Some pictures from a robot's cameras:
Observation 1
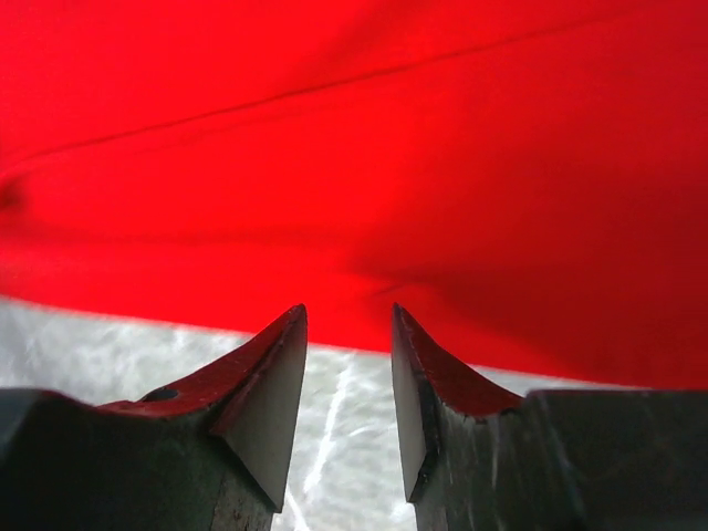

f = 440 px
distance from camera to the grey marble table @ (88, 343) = 32.1 cm
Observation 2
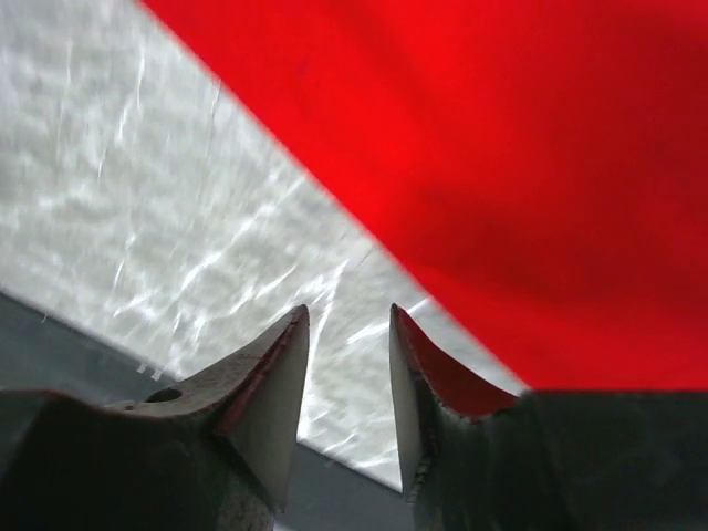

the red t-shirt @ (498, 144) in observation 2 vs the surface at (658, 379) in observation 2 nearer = the red t-shirt @ (498, 144) in observation 2
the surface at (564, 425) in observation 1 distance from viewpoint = 3.2 cm
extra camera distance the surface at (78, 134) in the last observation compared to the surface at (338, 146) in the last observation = 3.1 cm
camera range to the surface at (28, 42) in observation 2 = 18.4 cm
